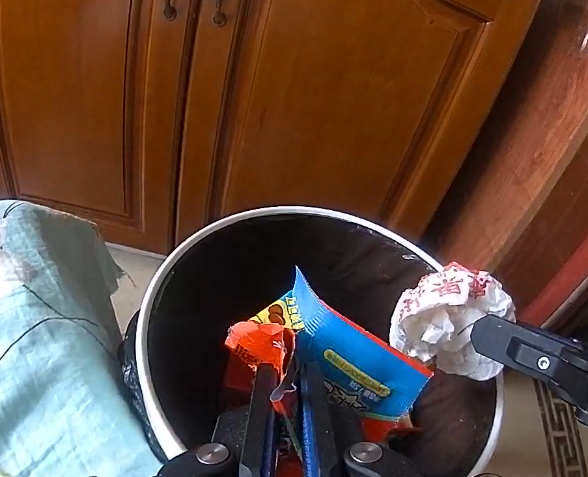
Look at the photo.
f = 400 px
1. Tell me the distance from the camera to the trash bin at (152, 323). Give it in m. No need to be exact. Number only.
0.18
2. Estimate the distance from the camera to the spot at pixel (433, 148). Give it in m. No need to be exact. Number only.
0.59
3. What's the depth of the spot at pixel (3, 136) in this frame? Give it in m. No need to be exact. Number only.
0.61
